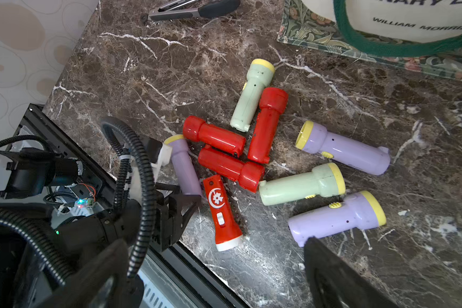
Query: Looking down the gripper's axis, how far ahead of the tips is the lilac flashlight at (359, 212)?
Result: 0.121 m
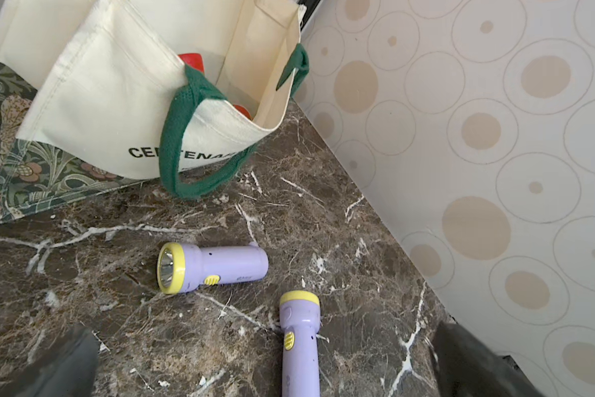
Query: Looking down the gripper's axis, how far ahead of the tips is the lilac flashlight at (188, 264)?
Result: 0.184 m
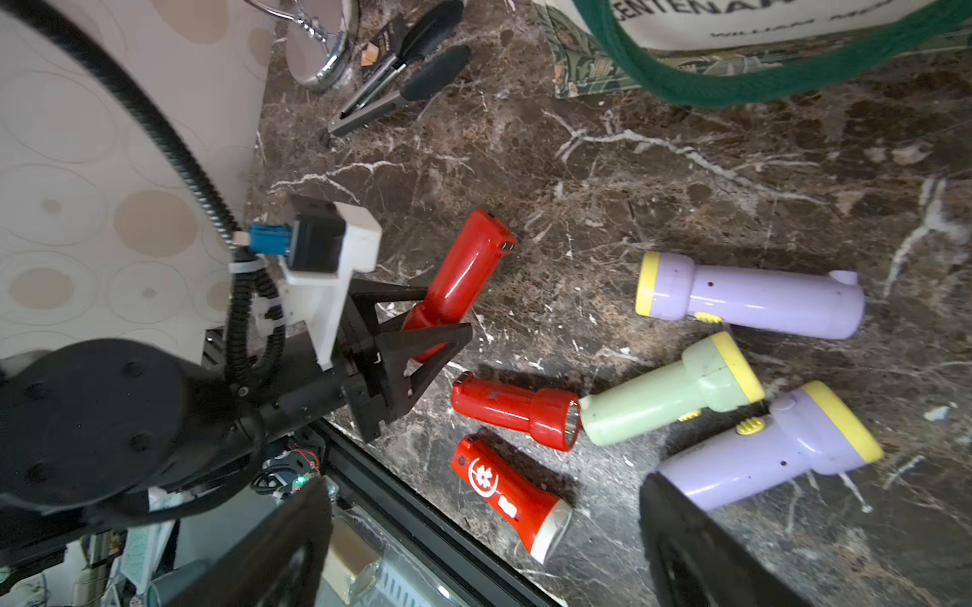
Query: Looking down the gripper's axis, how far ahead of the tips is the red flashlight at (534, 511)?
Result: 0.118 m
